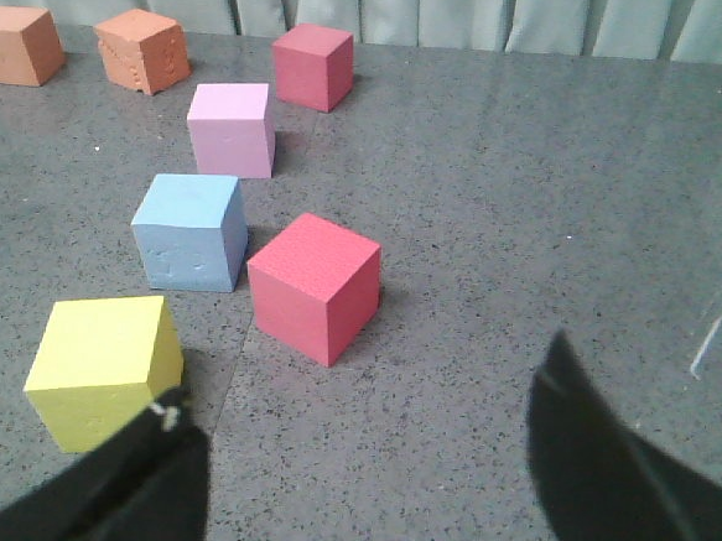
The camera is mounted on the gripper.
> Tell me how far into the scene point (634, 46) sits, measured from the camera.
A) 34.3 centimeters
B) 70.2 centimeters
B)
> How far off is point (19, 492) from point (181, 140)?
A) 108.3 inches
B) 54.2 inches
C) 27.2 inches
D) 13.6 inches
D)
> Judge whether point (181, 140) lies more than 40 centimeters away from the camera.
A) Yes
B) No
A)
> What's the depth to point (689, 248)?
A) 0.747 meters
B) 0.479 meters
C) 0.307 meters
B)
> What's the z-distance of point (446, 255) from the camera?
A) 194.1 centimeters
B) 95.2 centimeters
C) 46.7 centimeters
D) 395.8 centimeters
C)
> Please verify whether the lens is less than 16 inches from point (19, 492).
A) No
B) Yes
B)
